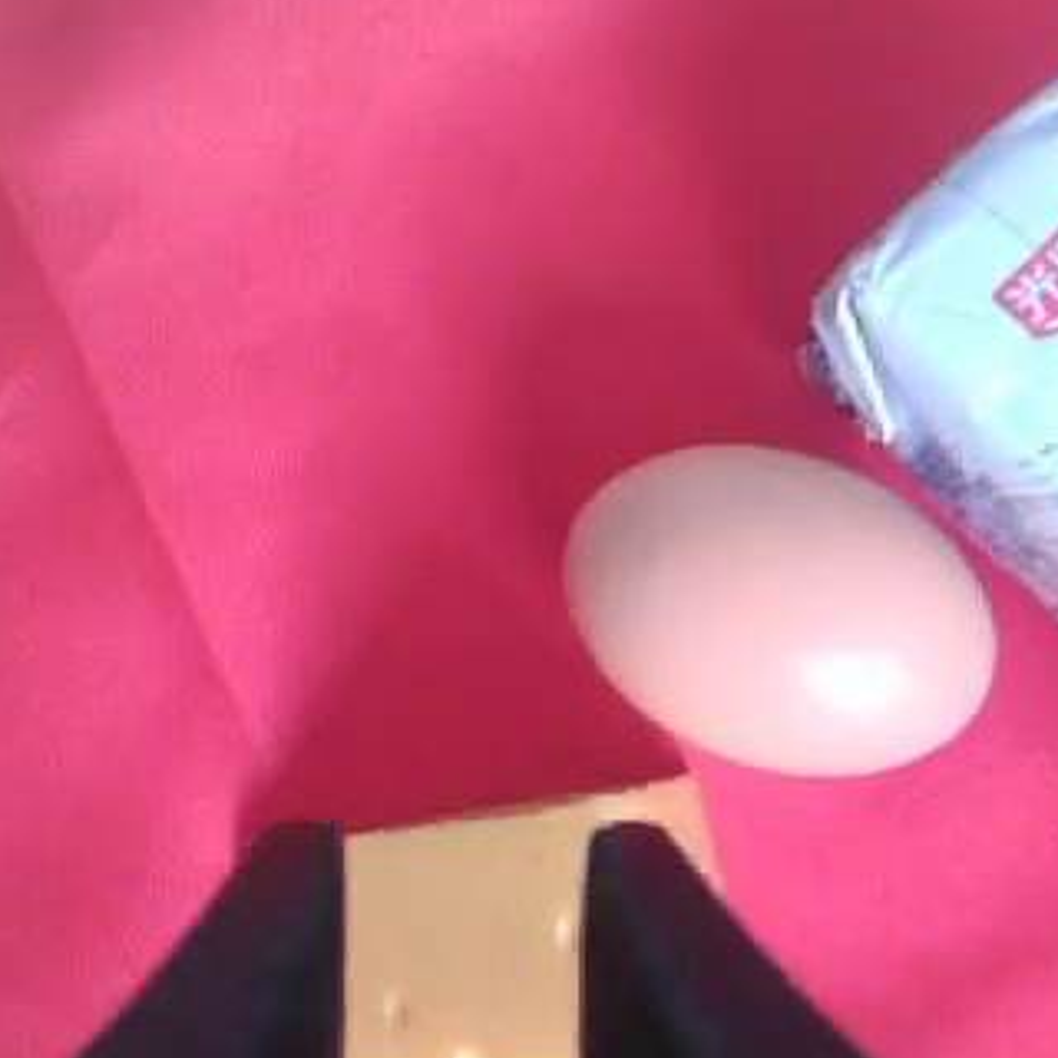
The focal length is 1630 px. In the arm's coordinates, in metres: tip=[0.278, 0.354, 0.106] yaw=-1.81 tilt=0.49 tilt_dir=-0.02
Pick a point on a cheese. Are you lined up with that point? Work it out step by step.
Cheese: at (471, 963)
Spot straight below the gripper: (528, 840)
Offset right in the image ~ -0.008 m
Offset up in the image ~ -0.016 m
Image right, in the arm's axes = (cos(yaw), sin(yaw)) = (cos(-1.81), sin(-1.81)) = (-0.237, -0.972)
Image up, in the arm's axes = (-sin(yaw), cos(yaw)) = (0.972, -0.237)
Move = offset right * image right + offset up * image up = -0.008 * (-0.237, -0.972) + (-0.016) * (0.972, -0.237) = (-0.014, 0.012) m
Goal = tip + move = (0.278, 0.354) + (-0.014, 0.012) = (0.264, 0.366) m
Length of the move = sqrt((-0.014)**2 + 0.012**2) = 0.018 m
Lined up (within 0.02 m)? 0.018 < 0.02, so yes
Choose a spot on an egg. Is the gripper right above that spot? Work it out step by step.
Egg: at (778, 606)
Spot straight below the gripper: (528, 840)
Offset right in the image ~ 0.032 m
Offset up in the image ~ 0.030 m
Image right, in the arm's axes = (cos(yaw), sin(yaw)) = (cos(-1.81), sin(-1.81)) = (-0.237, -0.972)
Image up, in the arm's axes = (-sin(yaw), cos(yaw)) = (0.972, -0.237)
Move = offset right * image right + offset up * image up = 0.032 * (-0.237, -0.972) + 0.030 * (0.972, -0.237) = (0.022, -0.038) m
Goal = tip + move = (0.278, 0.354) + (0.022, -0.038) = (0.300, 0.316) m
Length of the move = sqrt(0.022**2 + (-0.038)**2) = 0.044 m
Lined up (within 0.02 m)? 0.044 >= 0.02, so no
